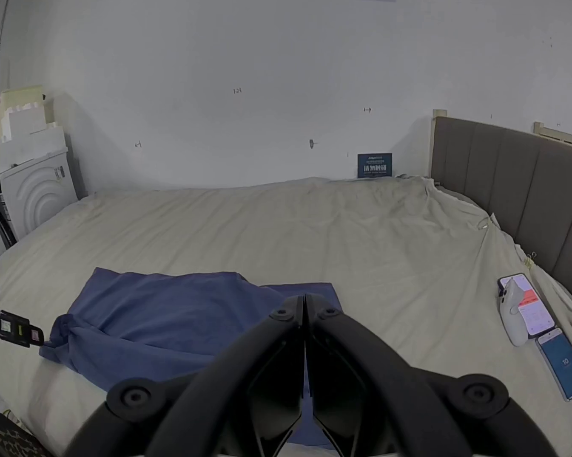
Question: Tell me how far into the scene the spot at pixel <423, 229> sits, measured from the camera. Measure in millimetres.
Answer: 608 millimetres

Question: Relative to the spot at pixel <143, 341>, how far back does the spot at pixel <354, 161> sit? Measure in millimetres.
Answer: 730 millimetres

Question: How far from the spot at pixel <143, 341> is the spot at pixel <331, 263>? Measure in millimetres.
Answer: 435 millimetres

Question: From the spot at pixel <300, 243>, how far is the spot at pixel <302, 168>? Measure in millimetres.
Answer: 607 millimetres

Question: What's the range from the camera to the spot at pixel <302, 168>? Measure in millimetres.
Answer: 1157 millimetres

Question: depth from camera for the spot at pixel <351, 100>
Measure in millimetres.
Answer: 975 millimetres

